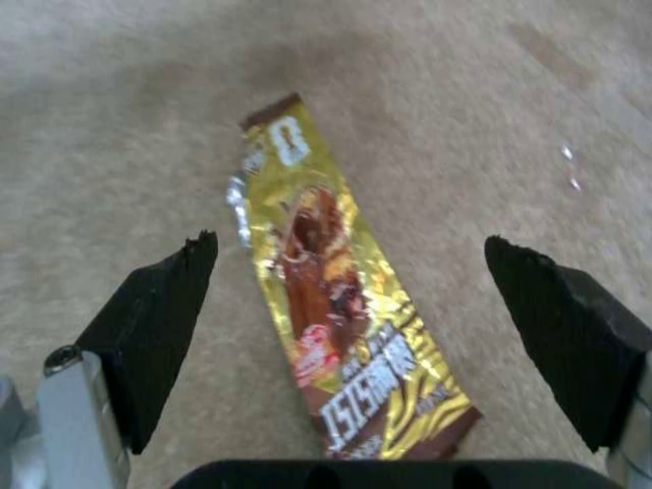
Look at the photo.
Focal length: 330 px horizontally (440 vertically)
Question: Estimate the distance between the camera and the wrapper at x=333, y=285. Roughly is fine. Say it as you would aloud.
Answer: eight inches

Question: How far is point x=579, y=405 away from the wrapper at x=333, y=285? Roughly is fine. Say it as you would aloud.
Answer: five inches

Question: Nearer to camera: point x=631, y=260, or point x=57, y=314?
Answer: point x=57, y=314

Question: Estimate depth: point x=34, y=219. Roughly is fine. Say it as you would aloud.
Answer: eight inches

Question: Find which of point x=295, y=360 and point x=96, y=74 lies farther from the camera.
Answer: point x=96, y=74

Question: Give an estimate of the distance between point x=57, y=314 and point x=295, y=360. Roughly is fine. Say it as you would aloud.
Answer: five inches

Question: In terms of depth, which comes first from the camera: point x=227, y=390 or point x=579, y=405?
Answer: point x=579, y=405

